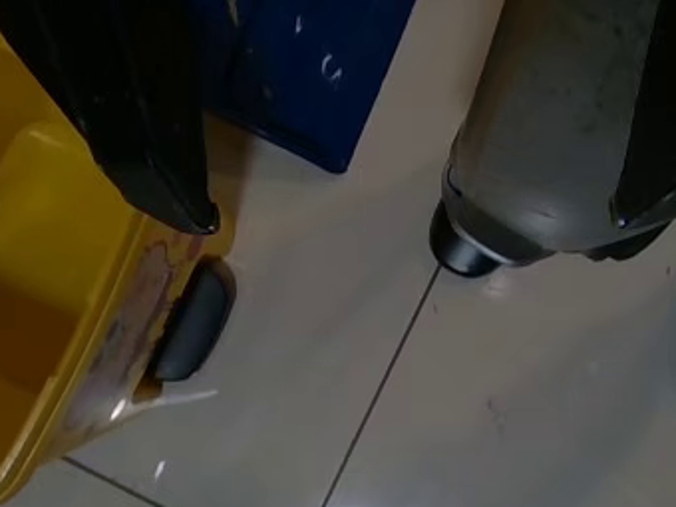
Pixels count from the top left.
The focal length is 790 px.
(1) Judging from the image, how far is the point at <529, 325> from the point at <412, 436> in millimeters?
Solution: 135
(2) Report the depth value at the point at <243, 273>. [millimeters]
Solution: 668
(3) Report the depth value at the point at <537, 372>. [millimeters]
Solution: 646
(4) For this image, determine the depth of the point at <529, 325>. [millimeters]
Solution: 649
